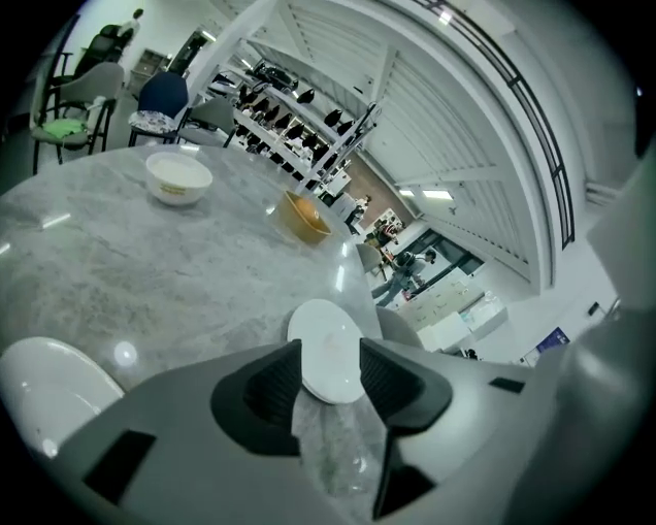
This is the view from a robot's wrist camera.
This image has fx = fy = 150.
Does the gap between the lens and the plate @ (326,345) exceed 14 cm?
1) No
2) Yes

2) Yes

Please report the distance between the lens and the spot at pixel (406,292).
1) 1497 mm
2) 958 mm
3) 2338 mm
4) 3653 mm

4) 3653 mm

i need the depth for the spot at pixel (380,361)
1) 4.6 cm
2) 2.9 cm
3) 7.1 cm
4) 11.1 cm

3) 7.1 cm

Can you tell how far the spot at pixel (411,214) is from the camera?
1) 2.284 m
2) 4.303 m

2) 4.303 m

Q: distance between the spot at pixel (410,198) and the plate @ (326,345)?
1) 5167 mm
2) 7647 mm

1) 5167 mm

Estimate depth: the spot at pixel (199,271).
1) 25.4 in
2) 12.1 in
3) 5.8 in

3) 5.8 in

